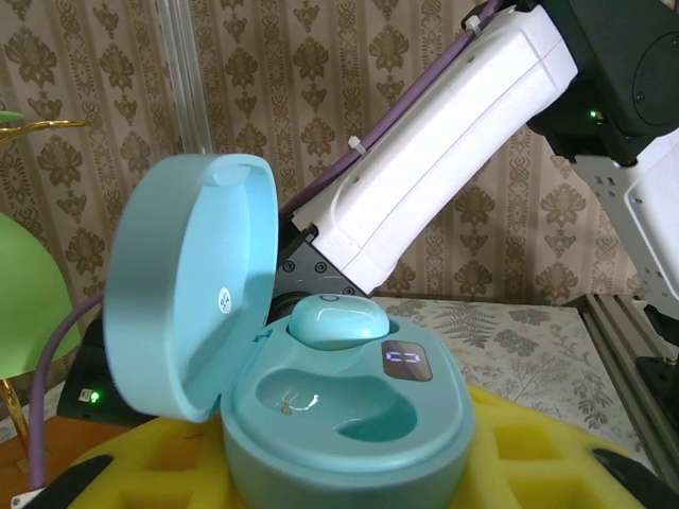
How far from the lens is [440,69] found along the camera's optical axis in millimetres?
243

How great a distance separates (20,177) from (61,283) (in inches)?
13.21

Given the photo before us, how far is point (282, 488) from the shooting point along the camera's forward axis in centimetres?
5.0

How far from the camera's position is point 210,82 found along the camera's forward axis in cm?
80.1

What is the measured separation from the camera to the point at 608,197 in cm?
30.9

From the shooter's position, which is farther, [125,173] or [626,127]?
[125,173]

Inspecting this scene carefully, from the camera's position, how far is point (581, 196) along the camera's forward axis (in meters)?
0.67

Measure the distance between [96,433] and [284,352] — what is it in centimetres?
47.9

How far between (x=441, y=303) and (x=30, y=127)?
60.6 centimetres

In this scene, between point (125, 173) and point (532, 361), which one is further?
point (125, 173)

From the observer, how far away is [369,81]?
28.03 inches

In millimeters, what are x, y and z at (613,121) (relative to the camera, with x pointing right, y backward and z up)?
(164, -247, 81)

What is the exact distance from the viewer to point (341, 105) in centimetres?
74.0

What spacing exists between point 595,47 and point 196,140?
0.75 meters

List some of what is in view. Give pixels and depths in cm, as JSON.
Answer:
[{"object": "light blue charging case", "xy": [350, 408], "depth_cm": 6.6}]

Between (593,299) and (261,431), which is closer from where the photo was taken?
(261,431)

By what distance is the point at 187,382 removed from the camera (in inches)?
2.45

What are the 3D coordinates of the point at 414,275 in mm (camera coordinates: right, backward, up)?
(137, -798, -39)
